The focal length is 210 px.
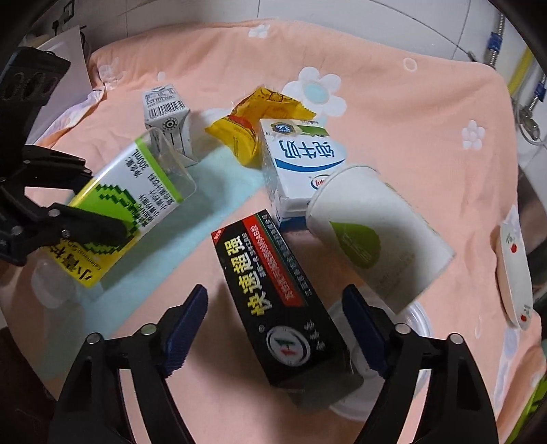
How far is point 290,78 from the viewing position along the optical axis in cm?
26.1

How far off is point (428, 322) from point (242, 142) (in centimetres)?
21.7

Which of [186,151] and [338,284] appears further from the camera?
[186,151]

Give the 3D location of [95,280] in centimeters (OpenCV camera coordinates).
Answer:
(-11.9, 3.3, 10.1)

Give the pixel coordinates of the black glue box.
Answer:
(277,301)

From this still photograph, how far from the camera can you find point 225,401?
0.323ft

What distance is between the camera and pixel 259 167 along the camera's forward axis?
19.9 cm

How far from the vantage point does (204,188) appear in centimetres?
18.2

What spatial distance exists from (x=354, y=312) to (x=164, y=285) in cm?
12.5

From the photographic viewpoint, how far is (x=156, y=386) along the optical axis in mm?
42

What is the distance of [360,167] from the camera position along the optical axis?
0.393 ft

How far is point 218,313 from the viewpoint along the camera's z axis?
13.0 cm

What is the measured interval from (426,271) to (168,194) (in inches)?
5.88

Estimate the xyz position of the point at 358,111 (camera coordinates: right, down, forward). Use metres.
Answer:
(0.128, -0.181, 0.256)

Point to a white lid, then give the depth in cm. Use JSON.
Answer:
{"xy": [370, 396], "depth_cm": 9.7}

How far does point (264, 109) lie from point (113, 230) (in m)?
0.163

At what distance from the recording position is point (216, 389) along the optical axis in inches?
4.04

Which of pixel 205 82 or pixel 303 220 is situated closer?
pixel 303 220

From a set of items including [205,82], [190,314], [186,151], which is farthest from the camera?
[205,82]
